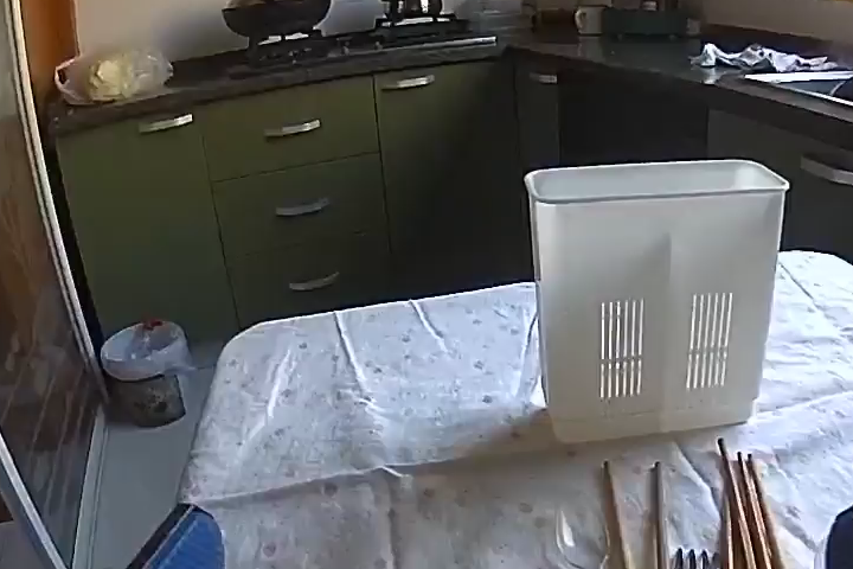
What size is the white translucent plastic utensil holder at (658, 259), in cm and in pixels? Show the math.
True size ≈ 16.5 cm
Edge pixels: (654, 164), (678, 431)
Apparent size = √((678 - 654)² + (431 - 164)²) = 268 px
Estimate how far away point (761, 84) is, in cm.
117.4
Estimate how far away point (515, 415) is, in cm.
47.7
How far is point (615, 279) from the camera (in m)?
0.396
